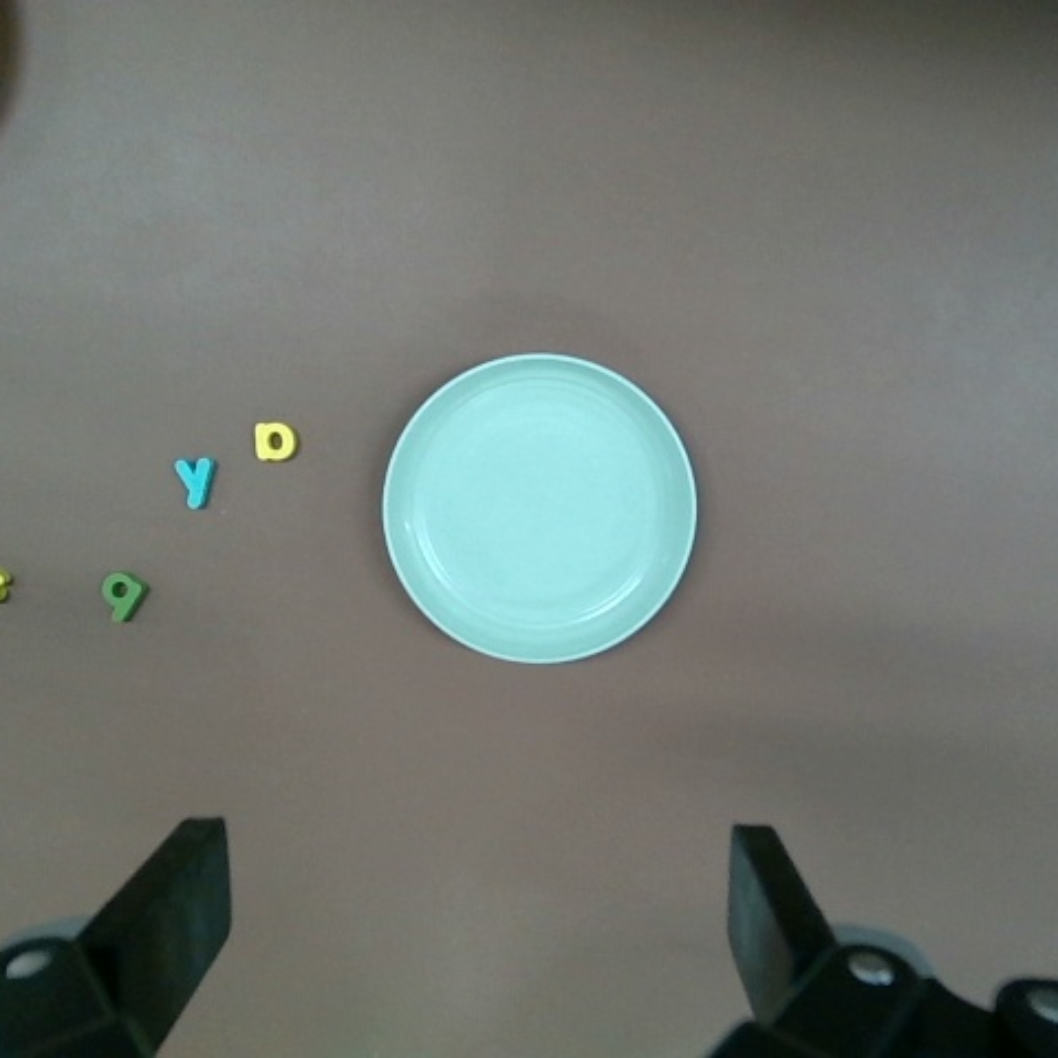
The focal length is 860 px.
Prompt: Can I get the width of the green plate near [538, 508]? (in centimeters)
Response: Around 20 centimetres across.

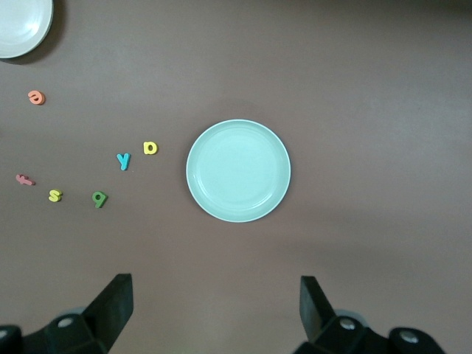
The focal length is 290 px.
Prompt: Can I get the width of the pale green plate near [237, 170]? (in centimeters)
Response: Around 20 centimetres across.

